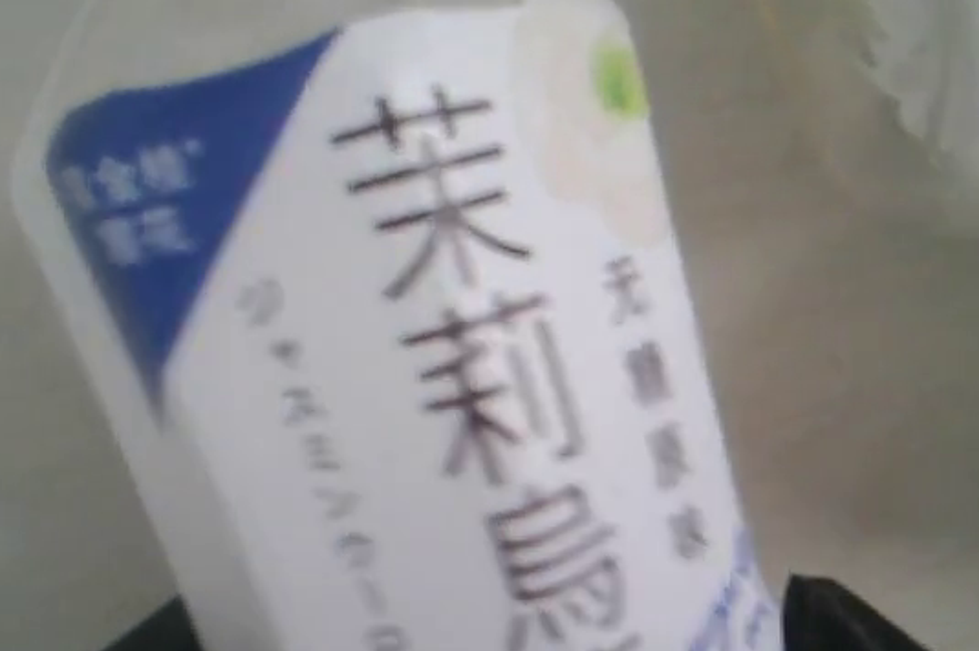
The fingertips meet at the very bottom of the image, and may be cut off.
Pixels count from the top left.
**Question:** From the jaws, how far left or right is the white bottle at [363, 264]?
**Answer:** Left 0.013 m

